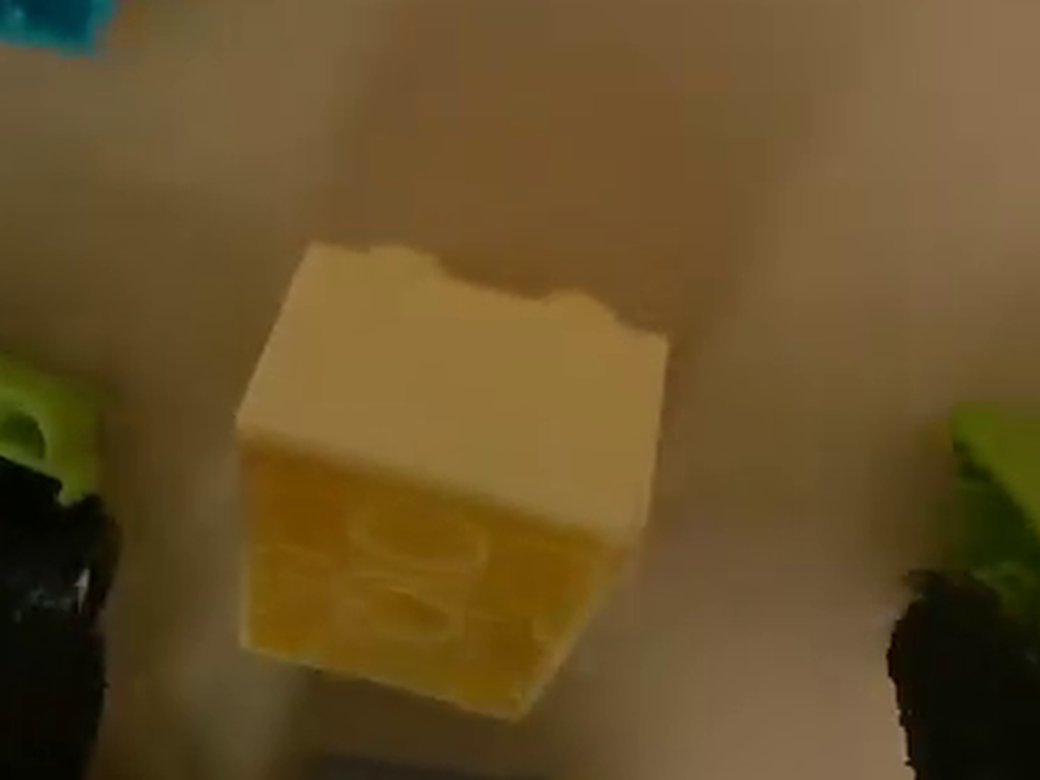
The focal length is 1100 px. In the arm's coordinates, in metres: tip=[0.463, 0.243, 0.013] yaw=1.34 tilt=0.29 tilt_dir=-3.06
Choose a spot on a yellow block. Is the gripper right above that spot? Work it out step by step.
Yellow block: pixel (447, 464)
Where the gripper would land: (489, 630)
Offset right in the image ≈ -0.003 m
Offset up in the image ≈ 0.018 m
Image right, in the arm's axes = (cos(yaw), sin(yaw)) = (cos(1.34), sin(1.34)) = (0.229, 0.973)
Image up, in the arm's axes = (-sin(yaw), cos(yaw)) = (-0.973, 0.229)
Move = offset right × image right + offset up × image up = -0.003 × (0.229, 0.973) + 0.018 × (-0.973, 0.229) = (-0.018, 0.001) m
Target = tip + move = (0.463, 0.243) + (-0.018, 0.001) = (0.445, 0.244) m
Length of the move = √((-0.018)² + 0.001²) = 0.018 m
Lined up (within 0.02 m)? 0.018 < 0.02, so yes
